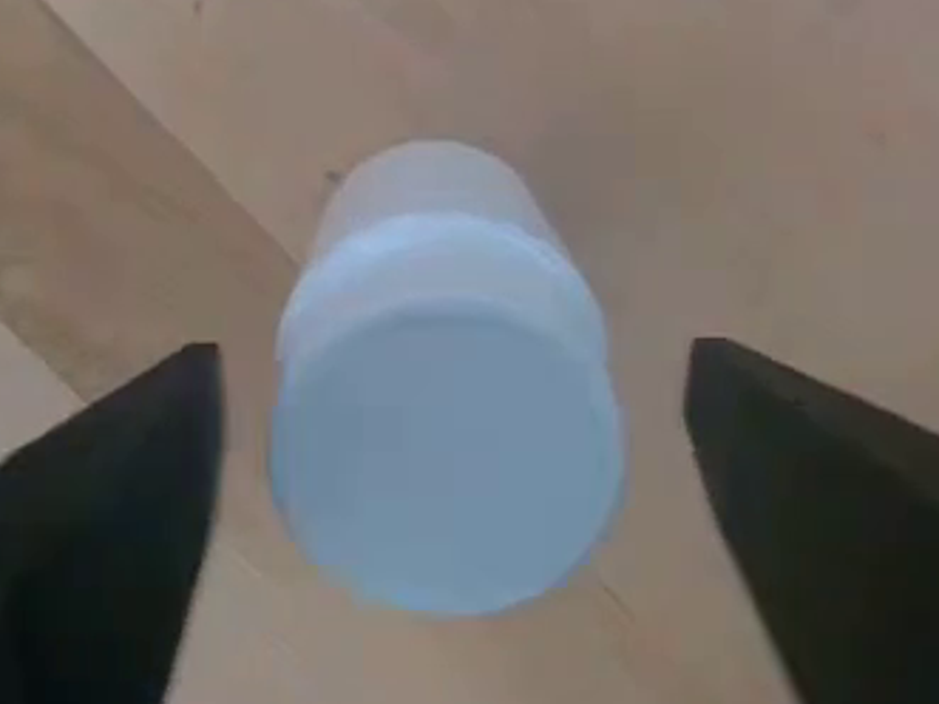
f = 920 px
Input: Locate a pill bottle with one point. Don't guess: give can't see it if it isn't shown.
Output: (443, 407)
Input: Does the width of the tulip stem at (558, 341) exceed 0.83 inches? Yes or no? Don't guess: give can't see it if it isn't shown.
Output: can't see it
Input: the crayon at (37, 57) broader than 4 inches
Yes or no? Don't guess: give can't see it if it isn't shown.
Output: can't see it
